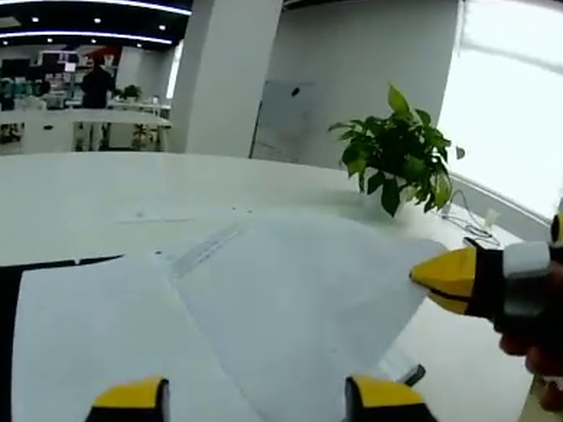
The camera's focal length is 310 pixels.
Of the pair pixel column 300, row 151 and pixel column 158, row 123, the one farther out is pixel column 300, row 151.
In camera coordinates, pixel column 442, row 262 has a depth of 17.8cm.
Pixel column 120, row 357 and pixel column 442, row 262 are 25.8cm apart.
